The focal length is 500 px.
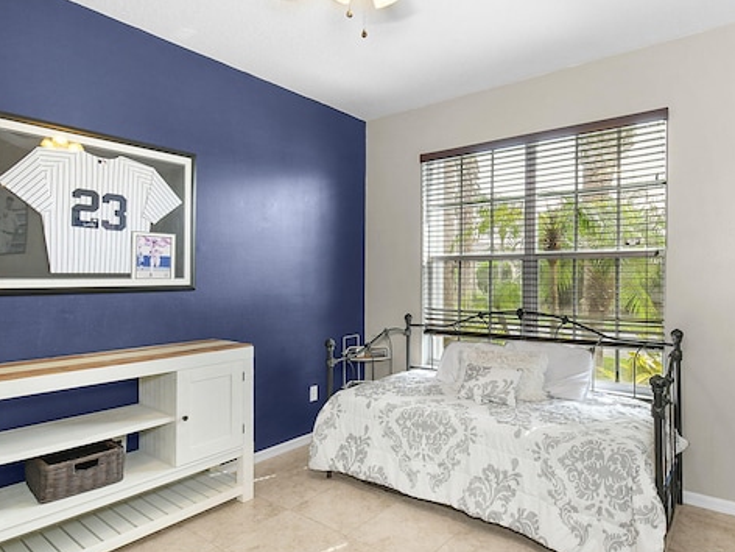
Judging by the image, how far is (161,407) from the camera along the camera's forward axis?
2.84 m

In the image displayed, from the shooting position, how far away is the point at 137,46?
9.60 ft

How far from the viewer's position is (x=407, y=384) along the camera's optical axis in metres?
3.34

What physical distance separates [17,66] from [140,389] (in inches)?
69.3

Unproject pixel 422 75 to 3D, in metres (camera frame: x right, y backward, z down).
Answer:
(0.39, -3.44, -1.41)

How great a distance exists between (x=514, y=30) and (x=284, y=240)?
211 cm

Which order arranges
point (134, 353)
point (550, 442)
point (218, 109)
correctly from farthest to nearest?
point (218, 109)
point (134, 353)
point (550, 442)

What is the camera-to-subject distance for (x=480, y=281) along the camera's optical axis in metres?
3.77

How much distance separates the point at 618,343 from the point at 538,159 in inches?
53.3

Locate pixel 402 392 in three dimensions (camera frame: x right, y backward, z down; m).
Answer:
(0.23, -3.15, 0.72)

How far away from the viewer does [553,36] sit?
280 centimetres

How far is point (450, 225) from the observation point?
3.94 metres

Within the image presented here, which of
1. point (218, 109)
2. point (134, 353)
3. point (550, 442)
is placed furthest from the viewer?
point (218, 109)

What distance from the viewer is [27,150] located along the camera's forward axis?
254 centimetres

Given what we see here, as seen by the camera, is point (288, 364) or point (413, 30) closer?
point (413, 30)

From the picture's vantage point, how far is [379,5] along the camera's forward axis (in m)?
1.97

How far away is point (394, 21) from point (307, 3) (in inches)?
18.6

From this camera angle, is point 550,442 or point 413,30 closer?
point 550,442

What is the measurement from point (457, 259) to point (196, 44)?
7.58ft

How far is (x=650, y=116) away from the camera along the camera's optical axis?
9.47ft

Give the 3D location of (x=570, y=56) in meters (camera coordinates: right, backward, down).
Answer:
(1.31, -3.06, -1.40)

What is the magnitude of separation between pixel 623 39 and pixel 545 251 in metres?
1.39

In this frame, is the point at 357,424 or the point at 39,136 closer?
the point at 39,136
